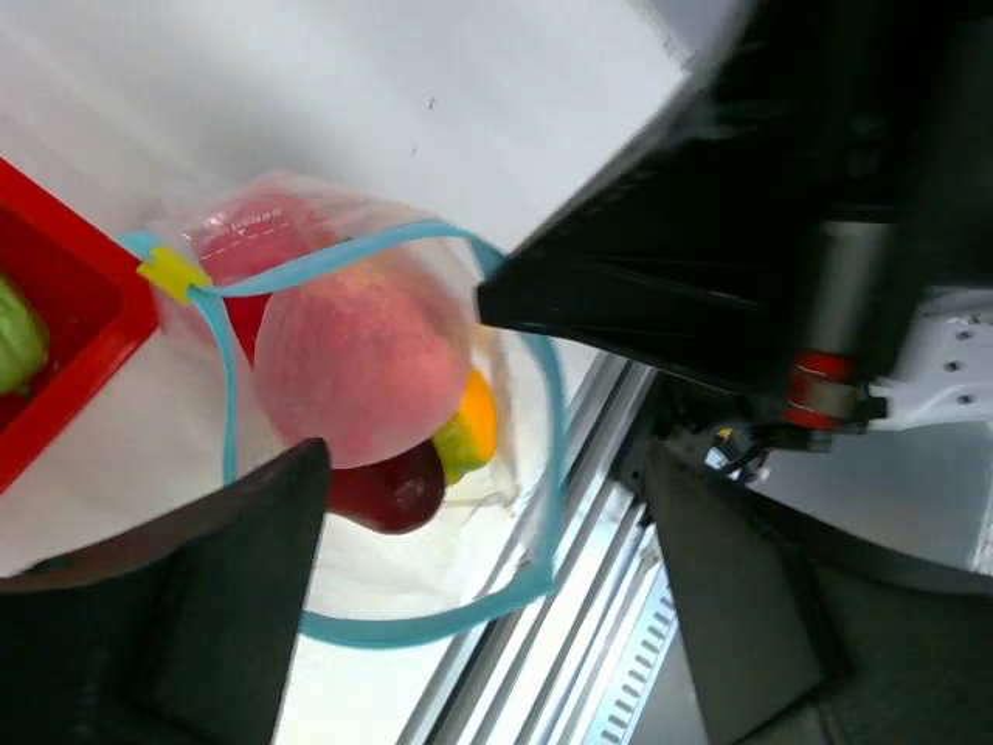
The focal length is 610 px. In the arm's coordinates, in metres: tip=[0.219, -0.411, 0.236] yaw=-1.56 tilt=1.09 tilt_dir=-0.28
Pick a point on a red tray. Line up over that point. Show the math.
Red tray: at (78, 278)
Spot straight below the gripper: (391, 459)
Offset right in the image ≈ -0.110 m
Offset up in the image ≈ 0.076 m
Image right, in the arm's axes = (cos(yaw), sin(yaw)) = (cos(-1.56), sin(-1.56)) = (0.011, -1.000)
Image up, in the arm's axes = (-sin(yaw), cos(yaw)) = (1.000, 0.011)
Move = offset right · image right + offset up · image up = -0.110 · (0.011, -1.000) + 0.076 · (1.000, 0.011) = (0.075, 0.111) m
Goal = tip + move = (0.219, -0.411) + (0.075, 0.111) = (0.294, -0.300) m
Length of the move = √(0.075² + 0.111²) = 0.134 m
Already lined up (within 0.02 m)? 0.134 ≥ 0.02, so no
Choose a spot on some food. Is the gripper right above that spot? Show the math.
Food: at (22, 329)
Spot straight below the gripper: (391, 459)
Offset right in the image ≈ -0.127 m
Offset up in the image ≈ 0.052 m
Image right, in the arm's axes = (cos(yaw), sin(yaw)) = (cos(-1.56), sin(-1.56)) = (0.011, -1.000)
Image up, in the arm's axes = (-sin(yaw), cos(yaw)) = (1.000, 0.011)
Move = offset right · image right + offset up · image up = -0.127 · (0.011, -1.000) + 0.052 · (1.000, 0.011) = (0.051, 0.128) m
Goal = tip + move = (0.219, -0.411) + (0.051, 0.128) = (0.270, -0.283) m
Length of the move = √(0.051² + 0.128²) = 0.138 m
Lined up (within 0.02 m)? 0.138 ≥ 0.02, so no
